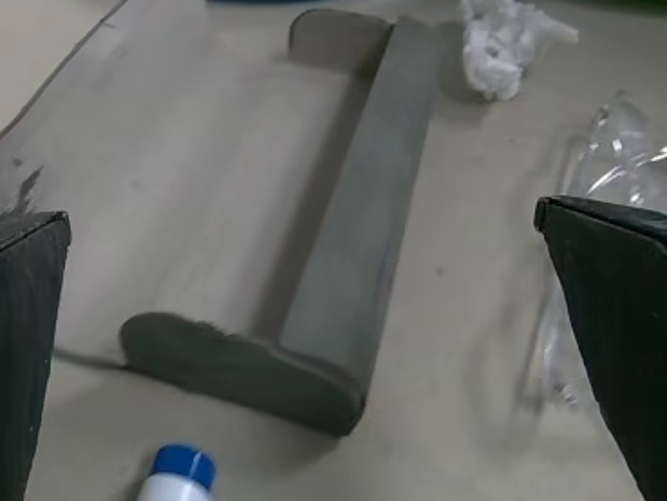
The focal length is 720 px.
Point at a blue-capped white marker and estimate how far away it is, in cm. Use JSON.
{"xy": [170, 485], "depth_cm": 13.6}
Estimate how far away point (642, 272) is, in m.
0.079
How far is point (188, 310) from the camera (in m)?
0.181
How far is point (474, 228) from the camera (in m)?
0.197
